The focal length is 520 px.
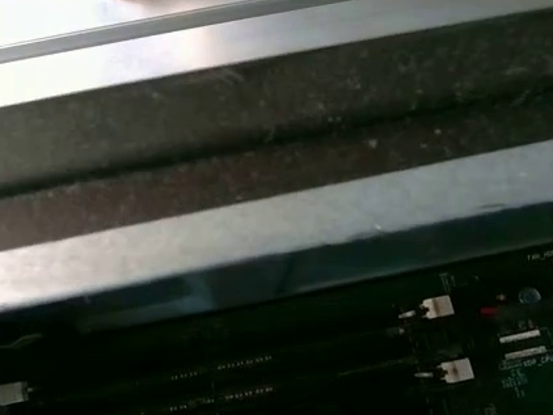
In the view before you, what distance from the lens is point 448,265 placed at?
190 mm

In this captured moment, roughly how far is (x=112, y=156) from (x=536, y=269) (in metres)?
0.186

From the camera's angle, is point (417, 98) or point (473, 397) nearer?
point (417, 98)

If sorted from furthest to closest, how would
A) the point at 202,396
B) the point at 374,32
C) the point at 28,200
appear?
the point at 374,32 > the point at 202,396 > the point at 28,200

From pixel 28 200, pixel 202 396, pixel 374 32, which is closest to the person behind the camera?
pixel 28 200

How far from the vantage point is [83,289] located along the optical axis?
0.142 ft

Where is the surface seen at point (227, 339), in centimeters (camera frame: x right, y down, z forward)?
(-1.7, 4.6, 18.0)

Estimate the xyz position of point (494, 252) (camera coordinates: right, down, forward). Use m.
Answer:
(0.076, 0.016, 0.188)

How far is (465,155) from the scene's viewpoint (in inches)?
1.93

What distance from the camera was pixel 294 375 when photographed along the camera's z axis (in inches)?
7.00

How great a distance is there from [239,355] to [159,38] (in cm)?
15.5

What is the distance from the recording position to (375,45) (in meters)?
0.049

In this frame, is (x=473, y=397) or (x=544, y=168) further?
(x=473, y=397)

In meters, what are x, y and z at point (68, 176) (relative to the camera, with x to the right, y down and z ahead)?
(-0.018, -0.003, 0.045)

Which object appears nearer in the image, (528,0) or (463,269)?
(463,269)

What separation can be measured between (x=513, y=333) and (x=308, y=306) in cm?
7.1

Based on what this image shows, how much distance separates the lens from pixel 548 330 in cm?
18.9

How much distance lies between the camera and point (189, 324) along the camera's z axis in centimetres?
18.1

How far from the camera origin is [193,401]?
0.569 ft

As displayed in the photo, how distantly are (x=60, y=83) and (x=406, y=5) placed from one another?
0.566ft

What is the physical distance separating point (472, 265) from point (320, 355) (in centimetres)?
6.4

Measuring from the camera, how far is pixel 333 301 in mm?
186

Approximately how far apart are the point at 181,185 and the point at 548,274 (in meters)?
0.183
